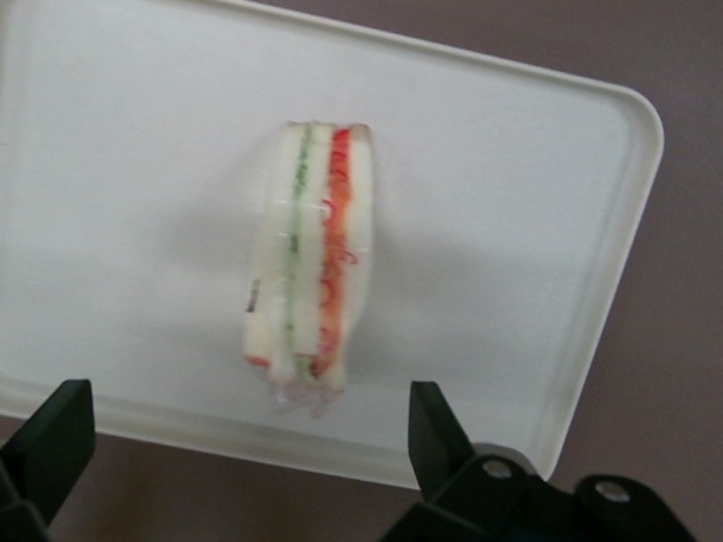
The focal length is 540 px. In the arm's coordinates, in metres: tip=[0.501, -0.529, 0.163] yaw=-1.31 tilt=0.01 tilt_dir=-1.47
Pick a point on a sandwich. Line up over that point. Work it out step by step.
Sandwich: pixel (311, 259)
Going straight down, the gripper lands at: (267, 292)
Offset right in the picture: about 0.021 m
Offset up in the picture: about 0.017 m
Picture right, in the arm's axes = (cos(yaw), sin(yaw)) = (cos(-1.31), sin(-1.31)) = (0.258, -0.966)
Picture up, in the arm's axes = (-sin(yaw), cos(yaw)) = (0.966, 0.258)
Move = offset right * picture right + offset up * picture up = 0.021 * (0.258, -0.966) + 0.017 * (0.966, 0.258) = (0.022, -0.016) m
Goal = tip + move = (0.501, -0.529) + (0.022, -0.016) = (0.523, -0.545) m
Distance to move = sqrt(0.022^2 + (-0.016)^2) = 0.027 m
Lined up to begin with (within 0.02 m)? 0.027 >= 0.02, so no
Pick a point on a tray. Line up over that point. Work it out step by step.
Tray: pixel (98, 154)
Going straight down, the gripper lands at: (267, 292)
Offset right in the picture: about -0.097 m
Offset up in the picture: about 0.065 m
Picture right, in the arm's axes = (cos(yaw), sin(yaw)) = (cos(-1.31), sin(-1.31)) = (0.258, -0.966)
Picture up, in the arm's axes = (-sin(yaw), cos(yaw)) = (0.966, 0.258)
Move = offset right * picture right + offset up * picture up = -0.097 * (0.258, -0.966) + 0.065 * (0.966, 0.258) = (0.038, 0.110) m
Goal = tip + move = (0.501, -0.529) + (0.038, 0.110) = (0.539, -0.419) m
Distance to move = sqrt(0.038^2 + 0.110^2) = 0.116 m
Lined up to begin with (within 0.02 m)? 0.116 >= 0.02, so no
